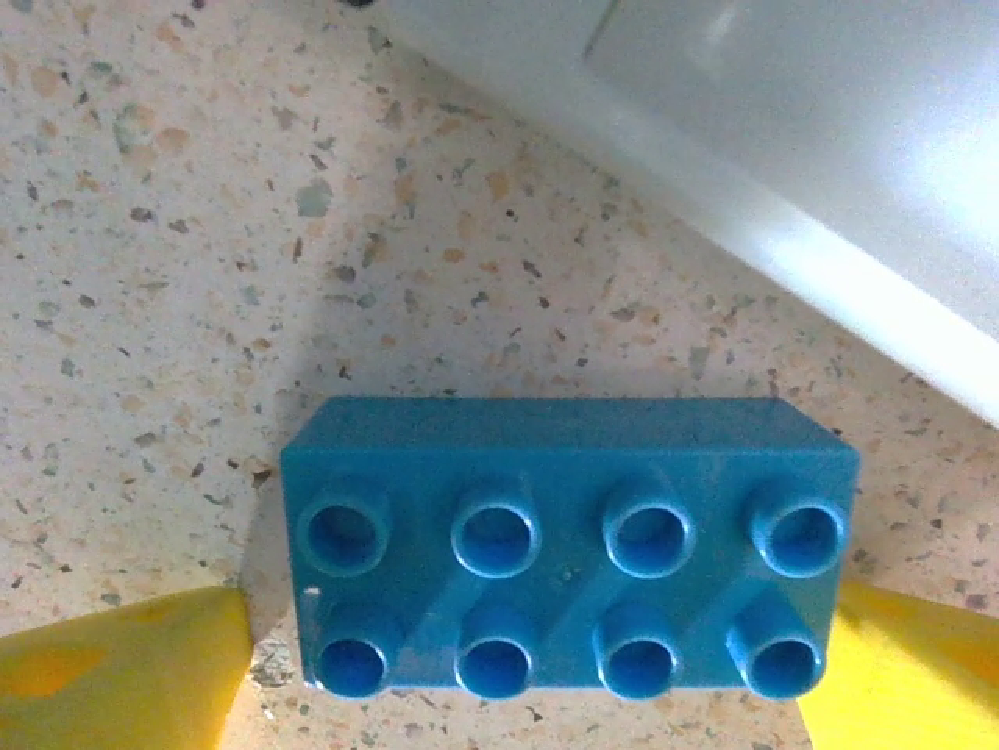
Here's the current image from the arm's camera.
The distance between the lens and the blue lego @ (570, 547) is 0.067 m.
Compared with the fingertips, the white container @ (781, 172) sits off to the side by 0.034 m to the right.
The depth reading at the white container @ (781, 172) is 0.076 m.
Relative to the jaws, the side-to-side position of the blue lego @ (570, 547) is 0.006 m to the right.
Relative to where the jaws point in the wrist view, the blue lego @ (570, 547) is 0.026 m up.
